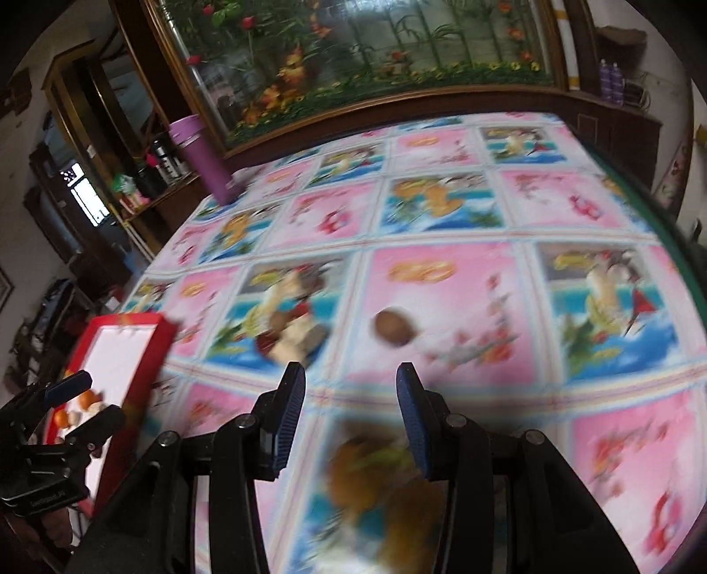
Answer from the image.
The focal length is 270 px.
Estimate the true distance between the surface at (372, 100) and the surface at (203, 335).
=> 116.9 cm
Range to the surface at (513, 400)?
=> 12.5 cm
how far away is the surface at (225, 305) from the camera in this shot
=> 26.7 cm
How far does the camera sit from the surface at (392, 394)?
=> 15.3 cm
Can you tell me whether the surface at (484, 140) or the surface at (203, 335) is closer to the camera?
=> the surface at (203, 335)
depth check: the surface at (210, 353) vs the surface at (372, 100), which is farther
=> the surface at (372, 100)
